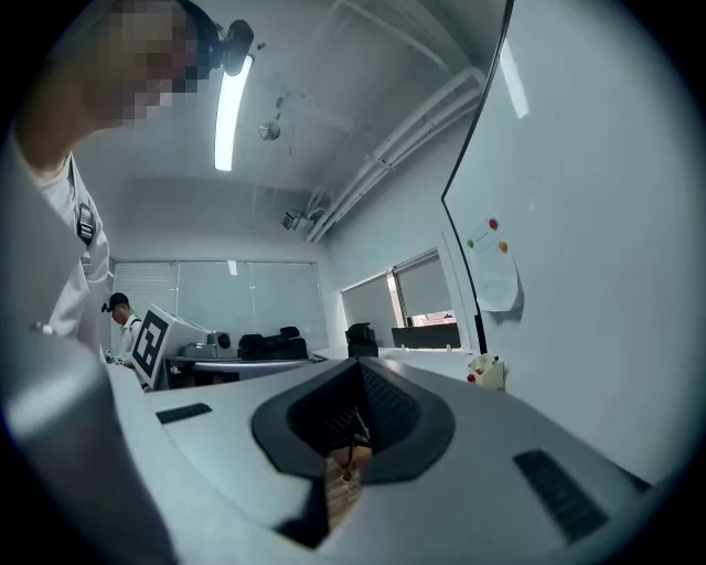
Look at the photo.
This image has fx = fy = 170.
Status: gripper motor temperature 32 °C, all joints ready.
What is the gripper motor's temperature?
32 °C
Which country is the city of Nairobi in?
Kenya
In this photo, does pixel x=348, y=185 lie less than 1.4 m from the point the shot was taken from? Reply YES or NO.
NO
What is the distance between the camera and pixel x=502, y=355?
0.45 m
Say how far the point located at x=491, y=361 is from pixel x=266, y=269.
2.79 m
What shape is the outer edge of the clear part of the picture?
It is rounded, with the corners fading to black.
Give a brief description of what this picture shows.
This is a wide fisheye view of an indoor workroom with white walls, overhead pipes and a bright strip light. A grey surface with dark textured parts fills the foreground, and a person whose face is blurred leans in at the left. Another person in a dark cap is further back, near a table with equipment on it.
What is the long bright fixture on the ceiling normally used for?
It is used to light up the room.
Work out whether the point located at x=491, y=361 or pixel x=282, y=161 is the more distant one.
pixel x=282, y=161
